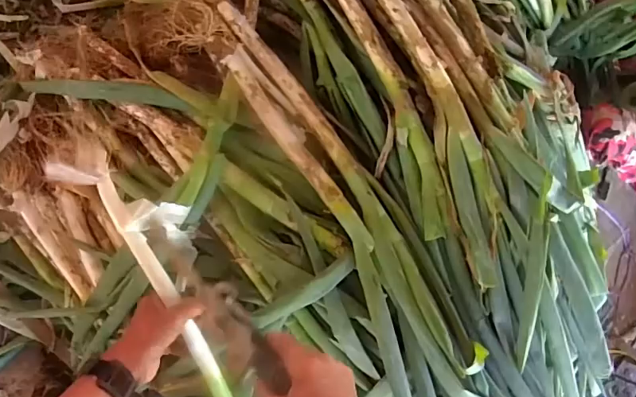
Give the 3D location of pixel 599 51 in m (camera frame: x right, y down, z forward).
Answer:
(0.848, -0.483, 1.249)

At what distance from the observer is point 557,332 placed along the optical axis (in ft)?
1.966

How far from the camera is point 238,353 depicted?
444 mm

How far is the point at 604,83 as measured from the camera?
144.5 cm

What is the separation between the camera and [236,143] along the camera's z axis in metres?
0.637

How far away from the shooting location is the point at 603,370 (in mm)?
606

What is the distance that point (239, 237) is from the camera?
0.630m

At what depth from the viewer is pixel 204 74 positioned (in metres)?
0.658

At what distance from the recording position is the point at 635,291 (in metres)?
1.789

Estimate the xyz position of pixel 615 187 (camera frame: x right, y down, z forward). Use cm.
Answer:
(121.1, -12.2, 172.8)

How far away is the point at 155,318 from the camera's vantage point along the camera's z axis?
0.487 meters
